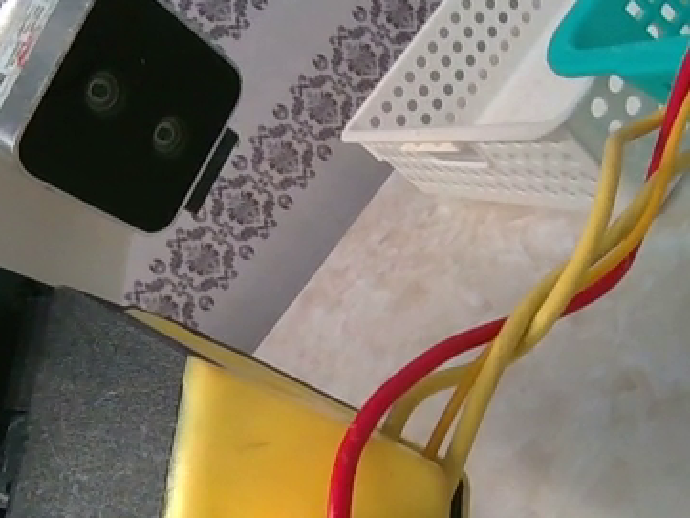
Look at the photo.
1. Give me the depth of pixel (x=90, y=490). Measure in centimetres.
Approximately 10.1 centimetres.
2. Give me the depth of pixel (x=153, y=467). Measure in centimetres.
Approximately 9.6 centimetres.
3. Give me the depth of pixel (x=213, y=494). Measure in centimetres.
Approximately 9.2 centimetres.
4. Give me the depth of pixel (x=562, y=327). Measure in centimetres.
Approximately 37.6 centimetres.
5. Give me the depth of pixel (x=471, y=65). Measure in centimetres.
Approximately 59.5 centimetres.
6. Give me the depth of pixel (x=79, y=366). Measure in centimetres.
Approximately 11.0 centimetres.
